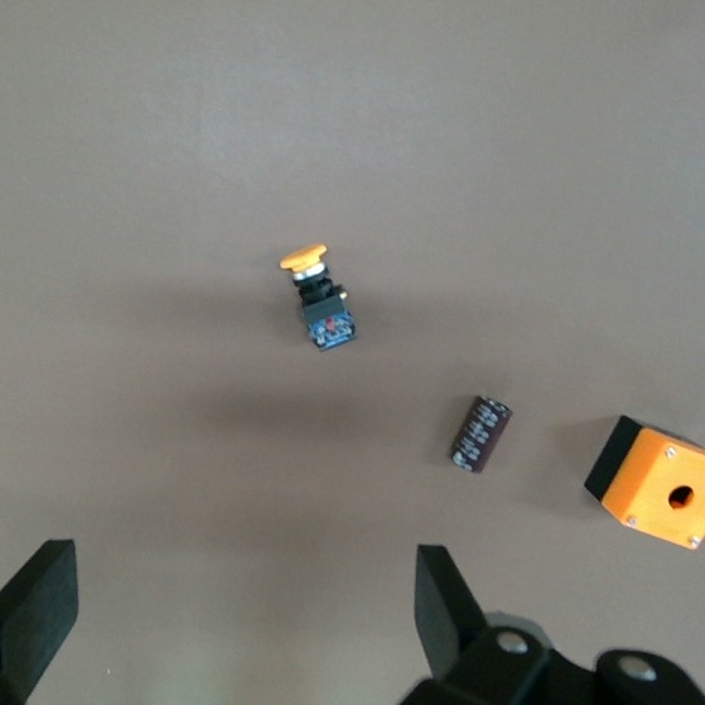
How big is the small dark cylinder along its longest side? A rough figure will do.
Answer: about 6cm
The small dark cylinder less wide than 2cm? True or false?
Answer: false
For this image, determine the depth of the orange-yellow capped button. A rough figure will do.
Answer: about 46cm
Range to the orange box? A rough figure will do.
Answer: about 46cm
